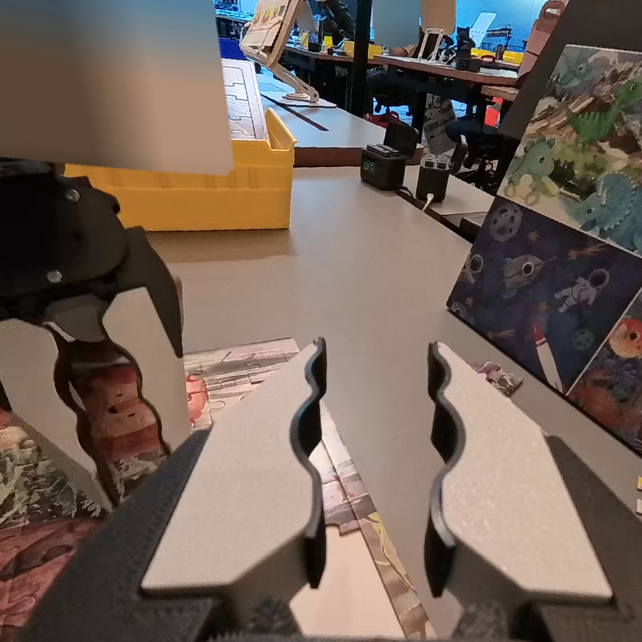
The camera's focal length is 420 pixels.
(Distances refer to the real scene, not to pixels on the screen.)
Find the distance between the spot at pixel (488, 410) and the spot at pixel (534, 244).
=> 29.0 cm
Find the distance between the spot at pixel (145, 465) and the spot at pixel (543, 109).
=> 38.4 cm
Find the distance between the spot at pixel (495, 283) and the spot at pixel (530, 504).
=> 32.7 cm
